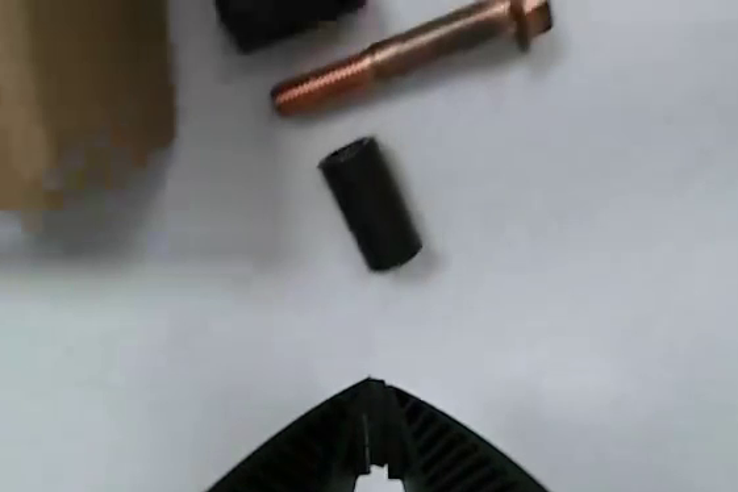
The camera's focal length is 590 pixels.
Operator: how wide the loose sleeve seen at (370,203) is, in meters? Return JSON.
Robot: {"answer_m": 0.018}
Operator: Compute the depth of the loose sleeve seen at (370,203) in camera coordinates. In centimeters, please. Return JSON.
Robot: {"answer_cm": 16.7}
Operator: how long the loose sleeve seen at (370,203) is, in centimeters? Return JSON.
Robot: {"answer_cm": 3.7}
